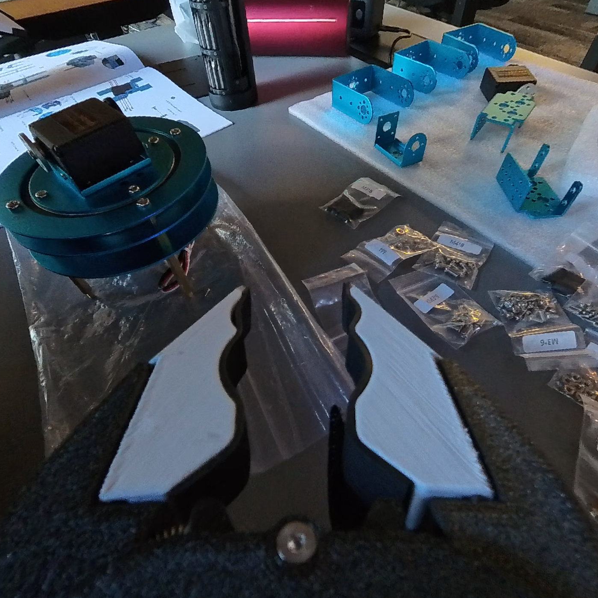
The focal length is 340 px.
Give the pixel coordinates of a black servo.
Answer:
(86, 144)

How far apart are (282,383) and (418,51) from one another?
1.431 ft

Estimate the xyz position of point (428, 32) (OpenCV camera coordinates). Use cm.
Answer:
(18.8, -37.8, 52.7)

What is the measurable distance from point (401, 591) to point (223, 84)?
1.485ft

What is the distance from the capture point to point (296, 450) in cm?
16.9

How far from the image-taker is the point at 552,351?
0.634ft

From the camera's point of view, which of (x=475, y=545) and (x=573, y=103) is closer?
(x=475, y=545)

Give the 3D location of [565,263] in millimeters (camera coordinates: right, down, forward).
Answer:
(180, -22, 233)

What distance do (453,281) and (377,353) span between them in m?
0.162

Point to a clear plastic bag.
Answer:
(139,313)

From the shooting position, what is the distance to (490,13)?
9.409ft

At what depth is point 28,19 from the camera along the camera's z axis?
0.824 m

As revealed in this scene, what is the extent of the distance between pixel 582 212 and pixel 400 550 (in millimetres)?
308

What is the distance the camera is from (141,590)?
4.4 centimetres

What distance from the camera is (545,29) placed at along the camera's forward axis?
2.599 metres

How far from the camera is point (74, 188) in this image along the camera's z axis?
0.190 metres

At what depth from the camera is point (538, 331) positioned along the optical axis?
20.2cm

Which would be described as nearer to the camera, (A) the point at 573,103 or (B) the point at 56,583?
(B) the point at 56,583
